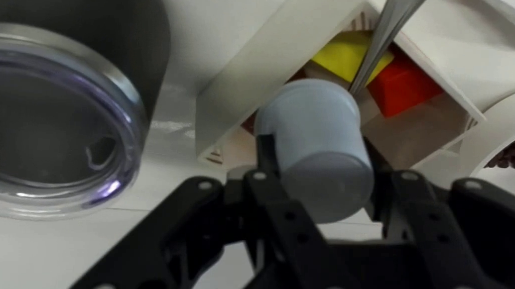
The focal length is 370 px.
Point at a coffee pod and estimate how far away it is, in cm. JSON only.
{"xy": [316, 133], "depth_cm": 14.6}
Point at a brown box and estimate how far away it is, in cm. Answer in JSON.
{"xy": [271, 57], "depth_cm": 21.4}
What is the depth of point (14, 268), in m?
0.398
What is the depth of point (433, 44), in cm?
26.1
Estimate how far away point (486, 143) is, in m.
0.271
